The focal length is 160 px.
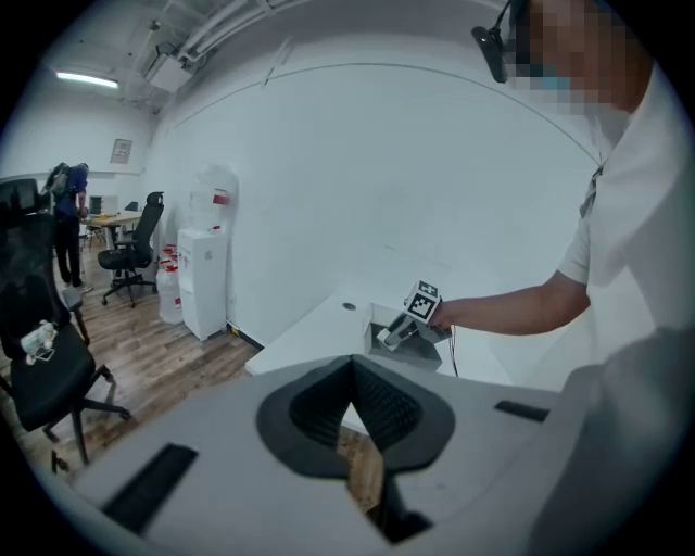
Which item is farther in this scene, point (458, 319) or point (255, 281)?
point (255, 281)

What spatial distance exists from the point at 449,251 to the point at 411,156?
470mm

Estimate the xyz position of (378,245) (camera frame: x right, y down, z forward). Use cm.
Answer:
(13.8, -14.5, 75.6)

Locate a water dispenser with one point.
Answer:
(205, 265)

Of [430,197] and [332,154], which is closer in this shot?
[430,197]

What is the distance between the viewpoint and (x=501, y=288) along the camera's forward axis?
0.62 m

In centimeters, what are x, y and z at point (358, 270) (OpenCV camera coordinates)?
(4.8, -2.8, 80.5)

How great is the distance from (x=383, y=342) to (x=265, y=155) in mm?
1204

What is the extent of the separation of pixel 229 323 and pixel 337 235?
3.908 feet

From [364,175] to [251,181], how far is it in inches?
29.45

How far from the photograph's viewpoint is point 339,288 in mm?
853

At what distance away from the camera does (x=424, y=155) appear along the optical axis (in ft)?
2.01

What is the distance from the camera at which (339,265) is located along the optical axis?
829 mm

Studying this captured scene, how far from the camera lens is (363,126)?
0.65 m

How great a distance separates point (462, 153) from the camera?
0.56 meters

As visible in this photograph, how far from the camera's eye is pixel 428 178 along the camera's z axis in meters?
0.63

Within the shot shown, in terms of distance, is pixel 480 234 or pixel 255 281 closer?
pixel 480 234

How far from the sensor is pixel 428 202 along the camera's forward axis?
65.4 centimetres
